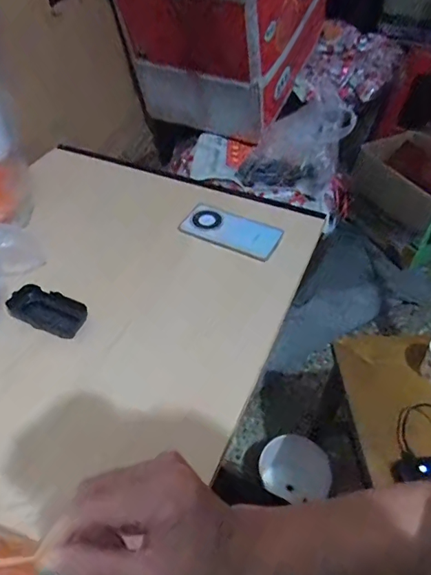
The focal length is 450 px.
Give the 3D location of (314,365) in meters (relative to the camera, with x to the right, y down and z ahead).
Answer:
(0.297, 0.235, 1.358)

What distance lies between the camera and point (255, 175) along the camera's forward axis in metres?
1.145

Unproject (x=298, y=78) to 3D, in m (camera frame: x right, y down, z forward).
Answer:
(0.240, -0.603, 1.307)

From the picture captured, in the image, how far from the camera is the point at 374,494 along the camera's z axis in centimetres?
36.6

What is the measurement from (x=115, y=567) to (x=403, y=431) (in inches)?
25.85

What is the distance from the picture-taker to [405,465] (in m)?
0.718

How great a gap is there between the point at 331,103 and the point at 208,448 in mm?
834

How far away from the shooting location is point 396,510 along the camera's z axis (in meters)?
0.356

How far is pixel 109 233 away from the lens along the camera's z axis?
97.7 cm

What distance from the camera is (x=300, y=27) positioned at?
3.528 ft

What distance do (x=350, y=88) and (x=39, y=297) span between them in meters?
1.150

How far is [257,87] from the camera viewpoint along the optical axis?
3.520 feet

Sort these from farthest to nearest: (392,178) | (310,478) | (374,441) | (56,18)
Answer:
(392,178) > (310,478) > (56,18) > (374,441)

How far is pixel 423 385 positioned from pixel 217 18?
88.6cm

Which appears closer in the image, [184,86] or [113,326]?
[113,326]

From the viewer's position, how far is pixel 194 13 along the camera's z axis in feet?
3.467

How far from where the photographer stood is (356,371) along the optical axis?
2.874 ft

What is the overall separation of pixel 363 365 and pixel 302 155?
504 millimetres

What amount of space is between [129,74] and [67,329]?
0.848m

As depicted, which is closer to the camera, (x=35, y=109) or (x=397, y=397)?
(x=397, y=397)

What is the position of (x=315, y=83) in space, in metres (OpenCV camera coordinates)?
(0.284, -0.578, 1.278)

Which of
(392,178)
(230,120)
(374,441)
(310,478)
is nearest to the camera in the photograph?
(374,441)
